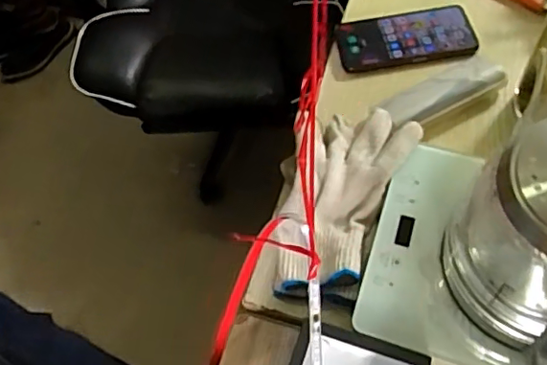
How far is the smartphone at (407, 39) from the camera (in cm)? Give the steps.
Edge pixels: (337, 50), (473, 29)
Actual span across the view ≈ 16.6 cm
Apparent span = √((473 - 337)² + (50 - 29)²) = 138 px
Focal length ≈ 550 px
Depth = focal length × actual span / apparent span = 550 × 16.6 / 138 = 66.2 cm
